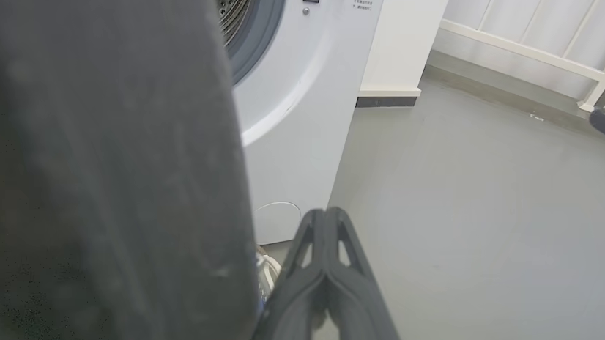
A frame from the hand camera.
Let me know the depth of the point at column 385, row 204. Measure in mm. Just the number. 910
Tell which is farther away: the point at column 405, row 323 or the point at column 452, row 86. point at column 452, row 86
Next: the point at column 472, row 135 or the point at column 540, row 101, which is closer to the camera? point at column 472, row 135
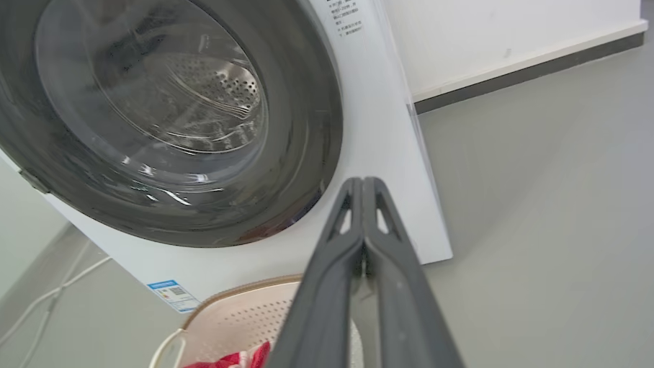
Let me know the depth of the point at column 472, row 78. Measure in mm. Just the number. 999
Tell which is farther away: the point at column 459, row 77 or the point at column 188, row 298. point at column 459, row 77
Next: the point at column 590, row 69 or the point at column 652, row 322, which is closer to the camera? point at column 652, row 322
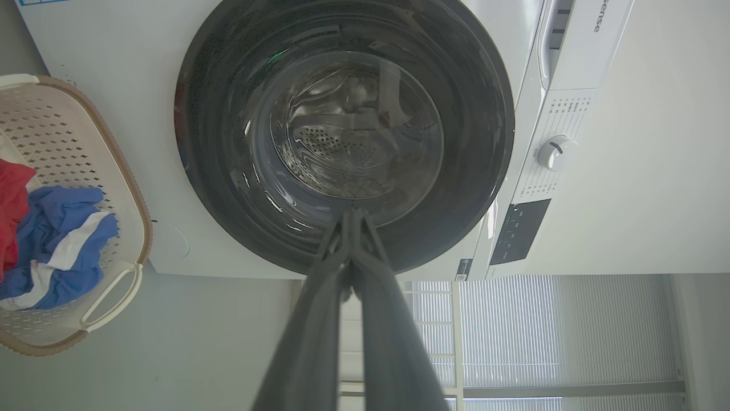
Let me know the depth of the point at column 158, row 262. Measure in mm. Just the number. 616
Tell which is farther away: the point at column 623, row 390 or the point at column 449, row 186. point at column 623, row 390
